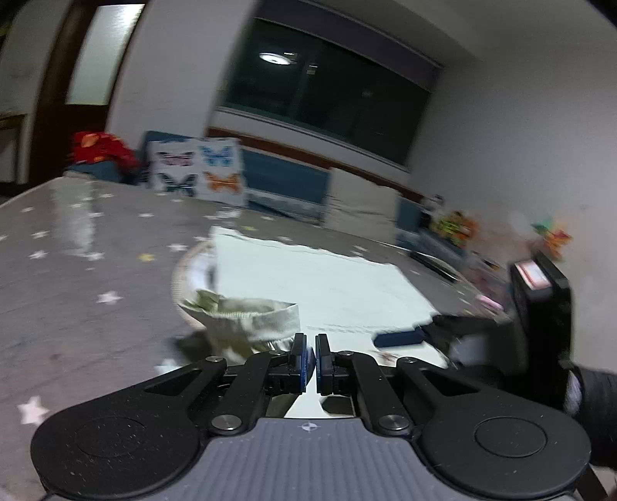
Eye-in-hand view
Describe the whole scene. A black gripper reaches over a grey surface printed with white stars, where a white garment is spread out and a pale greenish cloth is bunched up near the jaws. Another black device reaches in from the right. Behind the surface are a blue seat with cushions, a wide dark window and pale walls.
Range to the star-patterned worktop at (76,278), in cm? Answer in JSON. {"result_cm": 26}
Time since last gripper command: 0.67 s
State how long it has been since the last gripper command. 0.67 s
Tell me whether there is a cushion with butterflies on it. Yes, there is a white cushion with butterflies on it at the back.
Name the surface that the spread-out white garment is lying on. The grey star-patterned surface
